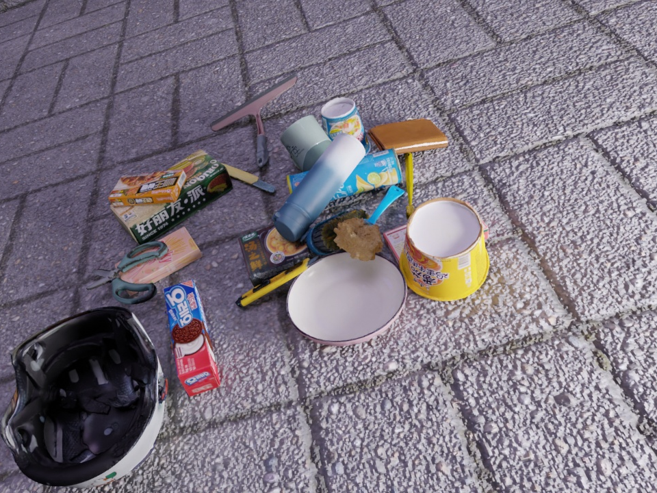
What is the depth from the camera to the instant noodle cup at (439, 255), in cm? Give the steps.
Edges: (444, 197), (444, 301)
Real size across the line of sight ≈ 15.7 cm
Size in pixels = 301 - 197 = 104 px
Focal length ≈ 630 px
Depth = focal length · real size / size in pixels = 630 · 15.7 / 104 = 95.1 cm
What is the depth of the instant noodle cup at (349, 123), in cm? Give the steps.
Edges: (350, 98), (367, 152)
Real size across the line of sight ≈ 11.5 cm
Size in pixels = √((367 - 350)² + (152 - 98)²) = 57 px
Depth = focal length · real size / size in pixels = 630 · 11.5 / 57 = 127.1 cm
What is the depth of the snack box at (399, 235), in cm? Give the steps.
Edges: (387, 246), (485, 223)
Real size across the line of sight ≈ 16.8 cm
Size in pixels = √((485 - 387)² + (246 - 223)²) = 101 px
Depth = focal length · real size / size in pixels = 630 · 16.8 / 101 = 104.8 cm
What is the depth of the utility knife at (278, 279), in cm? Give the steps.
Edges: (236, 304), (308, 263)
Real size across the line of sight ≈ 14.0 cm
Size in pixels = √((308 - 236)² + (304 - 263)²) = 83 px
Depth = focal length · real size / size in pixels = 630 · 14.0 / 83 = 106.3 cm
